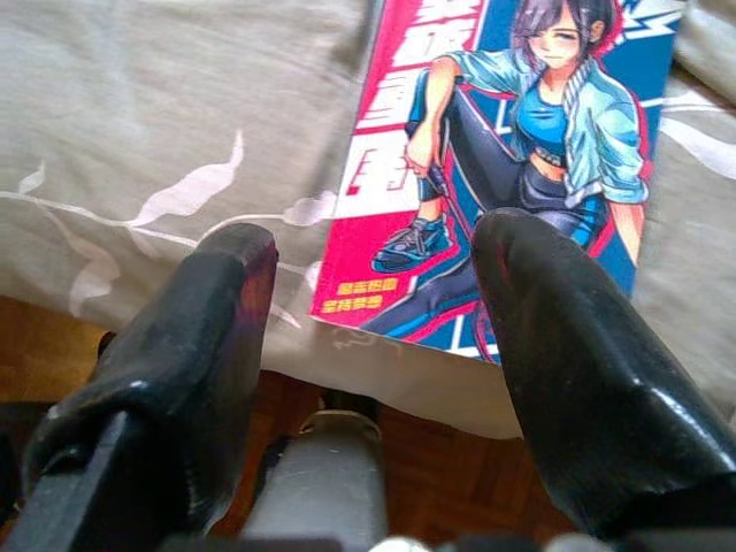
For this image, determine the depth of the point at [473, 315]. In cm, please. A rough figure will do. ~22 cm
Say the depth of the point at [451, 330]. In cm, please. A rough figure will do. ~22 cm
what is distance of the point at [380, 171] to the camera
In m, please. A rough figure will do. ~0.23 m
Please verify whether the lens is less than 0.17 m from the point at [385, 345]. No
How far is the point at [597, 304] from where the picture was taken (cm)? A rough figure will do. ~6 cm
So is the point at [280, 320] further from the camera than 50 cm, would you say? No
